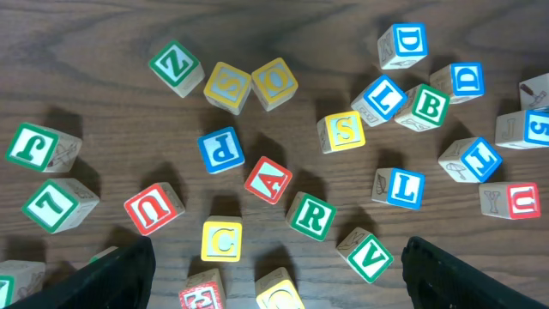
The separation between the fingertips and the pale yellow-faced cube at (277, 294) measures 14.1 centimeters.
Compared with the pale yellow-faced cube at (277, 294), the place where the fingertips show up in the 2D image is higher.
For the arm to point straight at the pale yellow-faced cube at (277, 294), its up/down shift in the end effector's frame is 12.0 centimeters down.
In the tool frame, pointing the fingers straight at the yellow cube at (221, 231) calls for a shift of 4.2 centimeters left and 7.5 centimeters down.
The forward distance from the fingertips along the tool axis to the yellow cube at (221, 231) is 9.5 centimeters.
